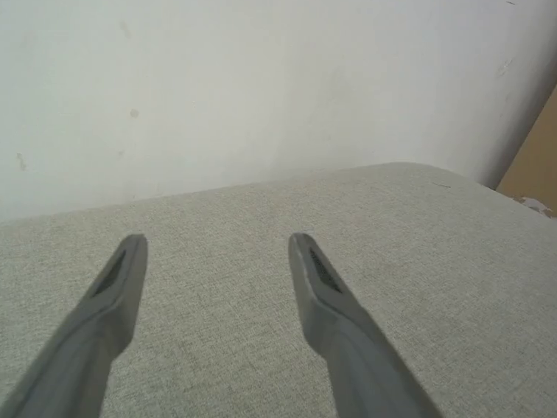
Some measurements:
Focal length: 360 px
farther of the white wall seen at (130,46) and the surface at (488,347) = white wall seen at (130,46)
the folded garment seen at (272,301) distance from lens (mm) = No folded garment visible.
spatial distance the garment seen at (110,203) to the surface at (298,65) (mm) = Garment not found.
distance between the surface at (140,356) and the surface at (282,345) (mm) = 72
